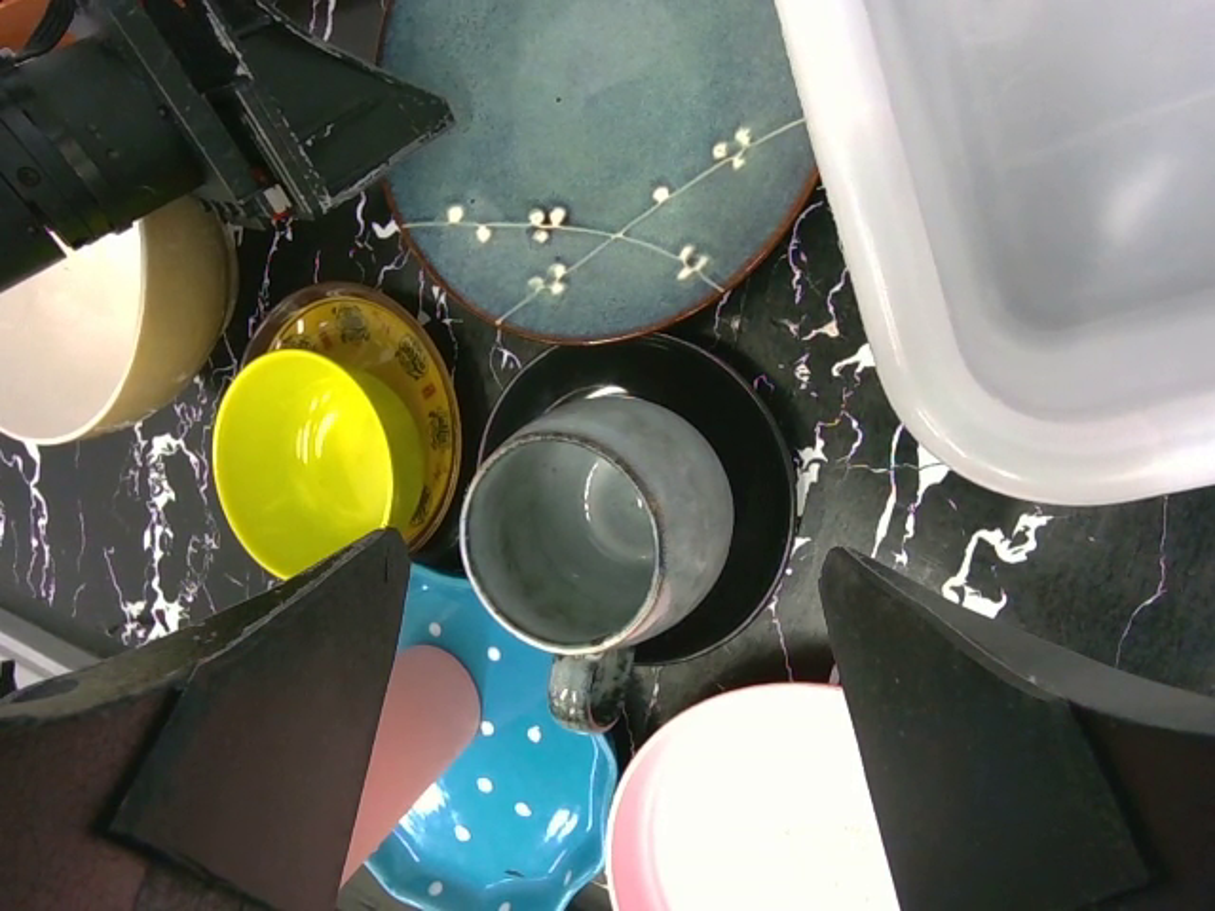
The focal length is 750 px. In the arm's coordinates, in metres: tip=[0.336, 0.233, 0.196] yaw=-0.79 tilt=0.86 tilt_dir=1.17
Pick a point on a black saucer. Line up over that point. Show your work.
Black saucer: at (741, 477)
Spot straight below the gripper: (778, 477)
Error right in the image: about -0.015 m
Error up in the image: about -0.001 m
Image right, in the arm's axes = (cos(yaw), sin(yaw)) = (cos(-0.79), sin(-0.79)) = (0.704, -0.710)
Image up, in the arm's axes = (-sin(yaw), cos(yaw)) = (0.710, 0.704)
Move = error right * image right + error up * image up = -0.015 * (0.704, -0.710) + (-0.001) * (0.710, 0.704) = (-0.011, 0.010) m
Target = tip + move = (0.336, 0.233) + (-0.011, 0.010) = (0.325, 0.243) m
Length of the move = sqrt((-0.011)^2 + 0.010^2) = 0.015 m
Lined up to begin with (within 0.02 m)? 0.015 < 0.02, so yes
